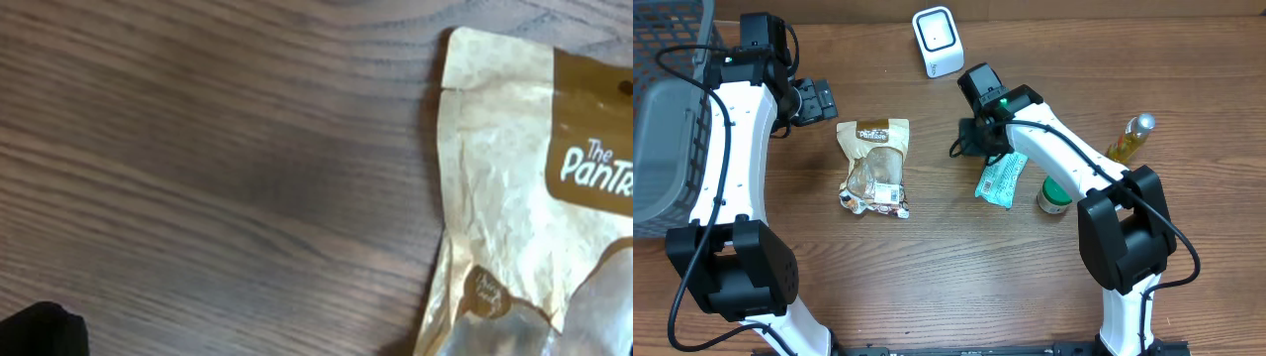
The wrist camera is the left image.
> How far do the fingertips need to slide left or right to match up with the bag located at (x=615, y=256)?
11.0 cm right or so.
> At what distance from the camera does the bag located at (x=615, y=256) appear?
The bag located at (x=615, y=256) sits about 23.8 cm away.
